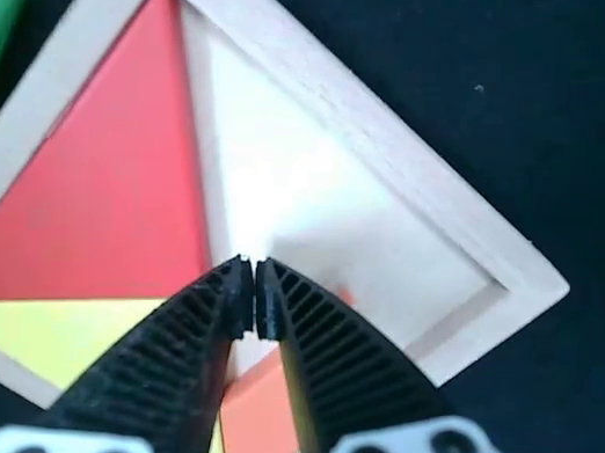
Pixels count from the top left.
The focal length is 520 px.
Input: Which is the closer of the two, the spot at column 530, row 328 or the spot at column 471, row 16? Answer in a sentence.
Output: Measured from the camera, the closer of the spot at column 530, row 328 and the spot at column 471, row 16 is the spot at column 471, row 16.
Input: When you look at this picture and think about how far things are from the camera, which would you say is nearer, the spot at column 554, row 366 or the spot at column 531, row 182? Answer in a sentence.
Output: Between the spot at column 531, row 182 and the spot at column 554, row 366, the nearer to the camera turns out to be the spot at column 531, row 182.
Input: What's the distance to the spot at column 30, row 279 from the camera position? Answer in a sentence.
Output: From the lens, the spot at column 30, row 279 is about 12.6 centimetres away.
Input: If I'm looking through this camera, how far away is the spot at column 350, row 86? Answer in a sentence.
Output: The spot at column 350, row 86 lies at roughly 10.8 centimetres from the camera.
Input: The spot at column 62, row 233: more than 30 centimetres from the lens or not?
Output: No
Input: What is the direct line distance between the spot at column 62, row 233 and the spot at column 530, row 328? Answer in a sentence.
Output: The distance separating the spot at column 62, row 233 and the spot at column 530, row 328 is roughly 11.9 centimetres.
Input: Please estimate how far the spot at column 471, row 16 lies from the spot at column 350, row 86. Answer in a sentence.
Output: The spot at column 350, row 86 lies at a distance from the spot at column 471, row 16 of about 2.7 centimetres.
